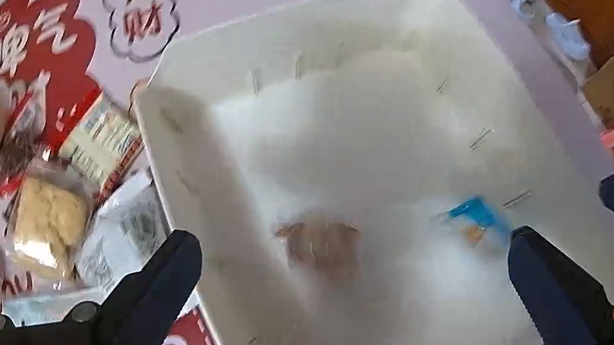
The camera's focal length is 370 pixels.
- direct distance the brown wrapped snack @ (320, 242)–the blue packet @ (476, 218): 5 inches.
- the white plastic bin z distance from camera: 10 inches.
